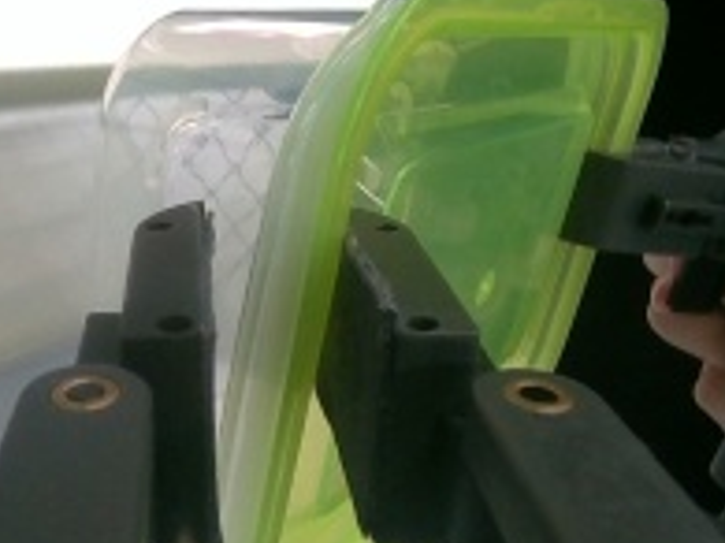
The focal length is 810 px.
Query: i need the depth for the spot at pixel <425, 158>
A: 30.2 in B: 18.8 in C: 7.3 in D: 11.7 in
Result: C
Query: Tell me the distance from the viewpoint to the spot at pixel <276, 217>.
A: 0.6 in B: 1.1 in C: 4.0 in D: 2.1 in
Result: C
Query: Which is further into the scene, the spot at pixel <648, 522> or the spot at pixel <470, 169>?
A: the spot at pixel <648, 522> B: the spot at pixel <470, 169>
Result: B
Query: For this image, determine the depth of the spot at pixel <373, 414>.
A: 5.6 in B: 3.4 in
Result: B
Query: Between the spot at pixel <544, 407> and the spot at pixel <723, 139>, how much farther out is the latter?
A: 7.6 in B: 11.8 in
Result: A
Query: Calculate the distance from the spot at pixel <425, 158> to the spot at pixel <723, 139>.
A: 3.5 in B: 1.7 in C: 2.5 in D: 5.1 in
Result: D
